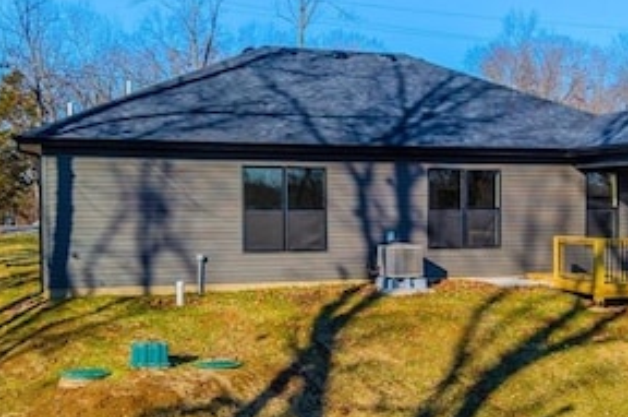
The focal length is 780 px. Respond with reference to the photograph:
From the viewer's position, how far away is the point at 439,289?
13898 mm

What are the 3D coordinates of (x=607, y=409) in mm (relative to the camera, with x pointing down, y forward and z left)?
(2515, 9370, -3677)

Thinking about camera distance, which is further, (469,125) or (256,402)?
(469,125)

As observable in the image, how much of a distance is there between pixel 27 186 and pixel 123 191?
2952cm

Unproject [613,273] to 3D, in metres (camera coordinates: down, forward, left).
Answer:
(1.15, 13.22, -5.28)

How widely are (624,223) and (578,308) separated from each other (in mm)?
3452

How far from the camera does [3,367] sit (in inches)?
412

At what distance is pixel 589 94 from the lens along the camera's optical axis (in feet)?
162

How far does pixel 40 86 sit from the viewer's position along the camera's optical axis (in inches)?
1569

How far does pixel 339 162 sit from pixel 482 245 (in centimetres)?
326

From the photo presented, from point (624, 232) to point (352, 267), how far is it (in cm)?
573

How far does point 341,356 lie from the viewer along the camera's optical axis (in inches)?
422

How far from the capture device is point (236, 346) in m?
11.0

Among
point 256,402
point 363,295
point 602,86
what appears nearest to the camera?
point 256,402

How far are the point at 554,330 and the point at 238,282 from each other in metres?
5.56

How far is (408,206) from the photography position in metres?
14.6

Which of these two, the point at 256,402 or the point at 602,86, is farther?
the point at 602,86

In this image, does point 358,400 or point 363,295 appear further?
point 363,295

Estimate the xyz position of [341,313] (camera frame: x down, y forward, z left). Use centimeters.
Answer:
(169, 1248, -46)

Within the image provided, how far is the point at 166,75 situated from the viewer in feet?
152

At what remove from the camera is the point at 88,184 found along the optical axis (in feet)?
43.8

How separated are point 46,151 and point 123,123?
4.40 feet

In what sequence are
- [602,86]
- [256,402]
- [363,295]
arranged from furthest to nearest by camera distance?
[602,86] → [363,295] → [256,402]
